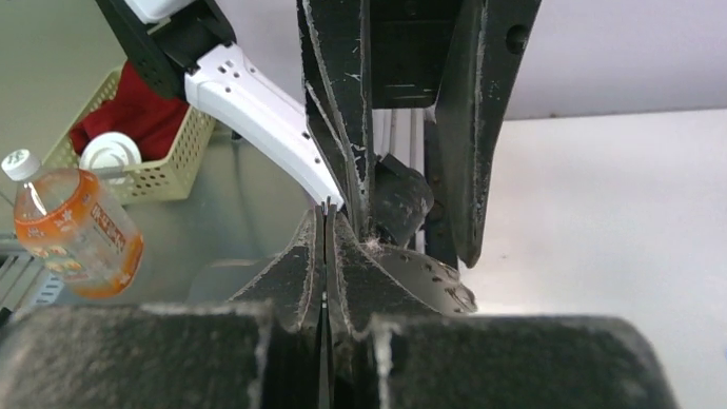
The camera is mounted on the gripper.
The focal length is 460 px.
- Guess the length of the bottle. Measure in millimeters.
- 195 mm.
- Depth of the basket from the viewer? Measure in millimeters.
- 625 mm.
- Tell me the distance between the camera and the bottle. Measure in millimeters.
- 476 mm.
